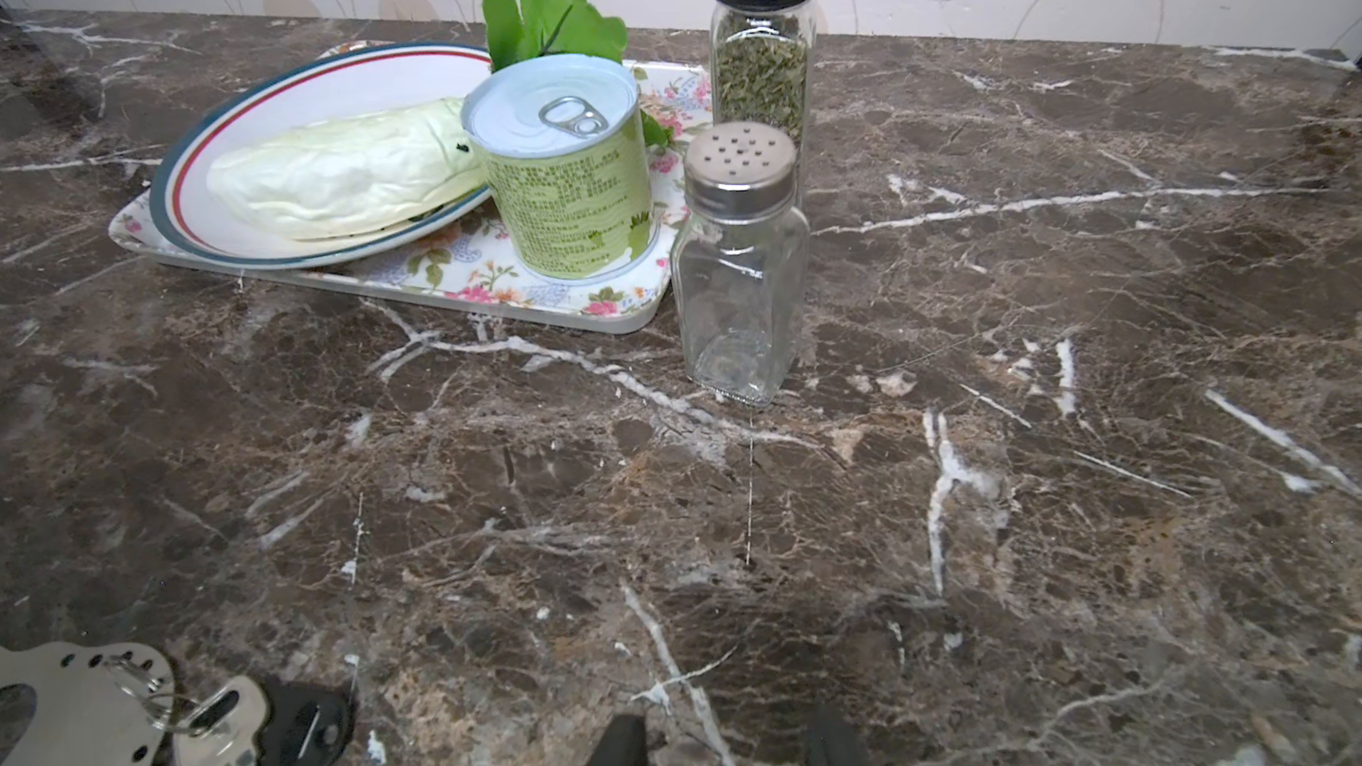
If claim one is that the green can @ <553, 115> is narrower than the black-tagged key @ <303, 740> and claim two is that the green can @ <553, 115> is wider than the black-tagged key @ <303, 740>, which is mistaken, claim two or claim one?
claim one
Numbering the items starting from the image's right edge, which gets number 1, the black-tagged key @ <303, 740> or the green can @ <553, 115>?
the green can
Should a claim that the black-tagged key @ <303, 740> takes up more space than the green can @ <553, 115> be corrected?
yes
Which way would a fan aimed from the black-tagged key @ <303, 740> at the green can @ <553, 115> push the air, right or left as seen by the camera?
right
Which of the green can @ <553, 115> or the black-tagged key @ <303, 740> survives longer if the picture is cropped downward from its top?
the black-tagged key
